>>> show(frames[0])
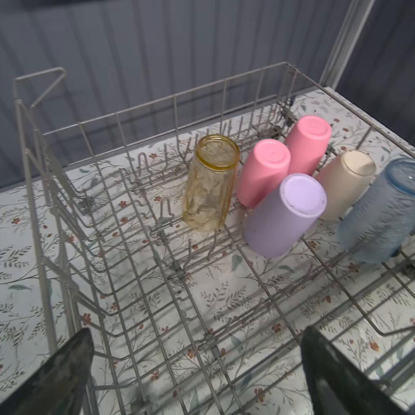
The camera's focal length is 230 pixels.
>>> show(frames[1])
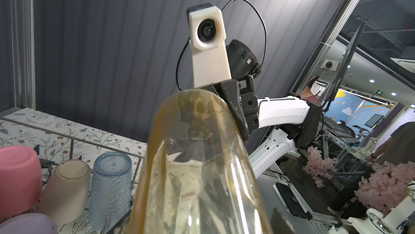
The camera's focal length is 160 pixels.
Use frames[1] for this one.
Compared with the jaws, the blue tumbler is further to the left in the image.
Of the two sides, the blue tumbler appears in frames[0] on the right.
